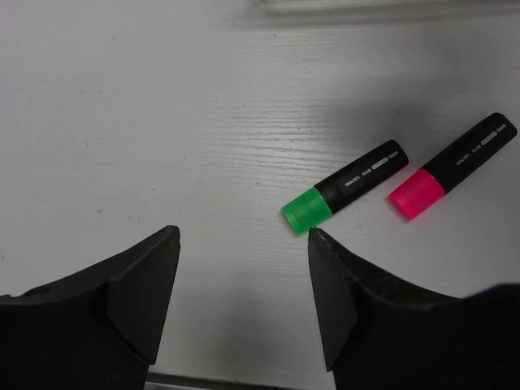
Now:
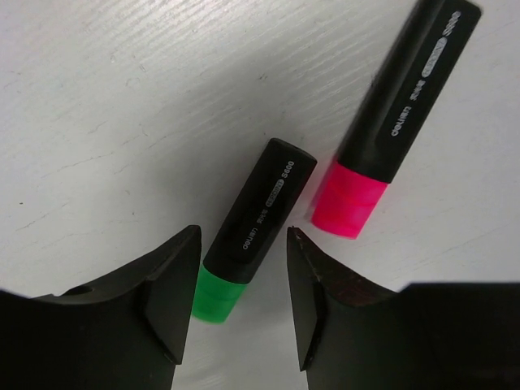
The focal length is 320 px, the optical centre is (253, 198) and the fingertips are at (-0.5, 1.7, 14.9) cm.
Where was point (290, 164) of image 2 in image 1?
[396, 153]
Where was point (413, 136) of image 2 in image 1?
[469, 173]
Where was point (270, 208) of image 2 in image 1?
[373, 170]
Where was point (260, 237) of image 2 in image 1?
[358, 184]
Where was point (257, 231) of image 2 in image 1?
[358, 179]
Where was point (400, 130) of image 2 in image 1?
[462, 164]
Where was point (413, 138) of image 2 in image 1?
[468, 174]
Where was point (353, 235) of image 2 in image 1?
[411, 217]
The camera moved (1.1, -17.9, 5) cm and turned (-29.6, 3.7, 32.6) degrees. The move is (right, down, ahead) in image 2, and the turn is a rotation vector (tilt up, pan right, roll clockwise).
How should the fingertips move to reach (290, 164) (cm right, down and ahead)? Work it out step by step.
In image 1: (396, 153)
Lens distortion: small
Without the rotation = (396, 153) rotated by (29.6, -3.7, -32.6) degrees = (298, -131)
Shift in y = -131 - 164 = -295 px
Pixels from centre = -131 - 198 = -329 px
Depth = (focal length * move down - pixels from centre * move ahead) / shift = (320 * (-17.9) - (-329) * 5) / (-295) = (-5728 - (-1645)) / (-295) = -4083 / (-295) = 13.8 cm
Right of the camera = (x - centre x) * depth / focal length = (290 - 253) * 13.8 / 320 = 1.6 cm
Down from the camera = (y - centre y) * depth / focal length = (164 - 198) * 13.8 / 320 = -1.5 cm
Offset = (right, down, depth) - fingertips = (1.6, -1.5, 13.8) - (-0.5, 1.7, 14.9) = (2.1, -3.2, -1.1) cm
Between the fingers? no
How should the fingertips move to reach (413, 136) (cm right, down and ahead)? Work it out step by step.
In image 1: (469, 173)
Lens distortion: small
Without the rotation = (469, 173) rotated by (29.6, -3.7, -32.6) degrees = (390, -157)
Shift in y = -157 - 136 = -293 px
Pixels from centre = -157 - 198 = -355 px
Depth = (focal length * move down - pixels from centre * move ahead) / shift = (320 * (-17.9) - (-355) * 5) / (-293) = (-5728 - (-1775)) / (-293) = -3953 / (-293) = 13.5 cm
Right of the camera = (x - centre x) * depth / focal length = (413 - 253) * 13.5 / 320 = 6.8 cm
Down from the camera = (y - centre y) * depth / focal length = (136 - 198) * 13.5 / 320 = -2.6 cm
Offset = (right, down, depth) - fingertips = (6.8, -2.6, 13.5) - (-0.5, 1.7, 14.9) = (7.3, -4.3, -1.4) cm
Between the fingers? no
